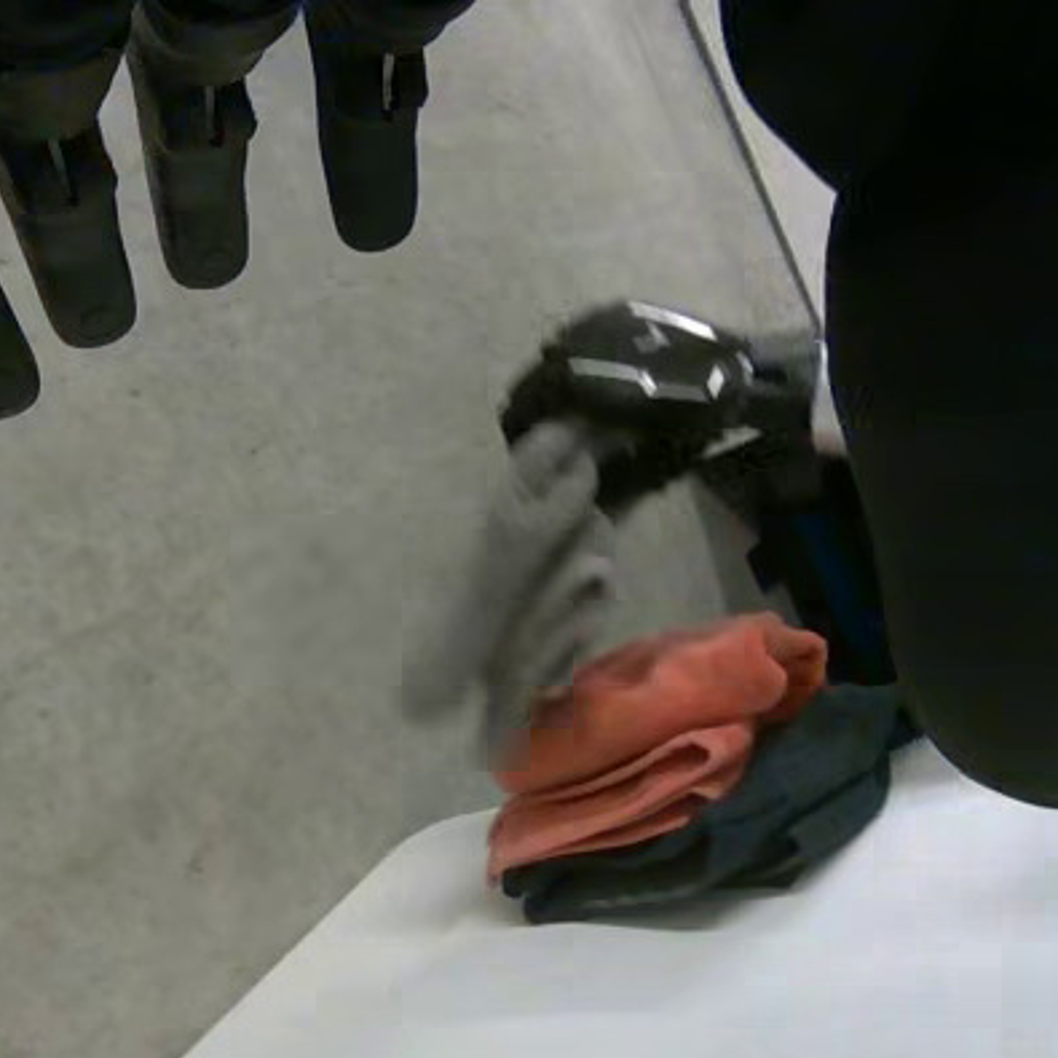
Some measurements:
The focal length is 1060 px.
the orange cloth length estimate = 20.6 cm
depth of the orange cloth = 60.9 cm
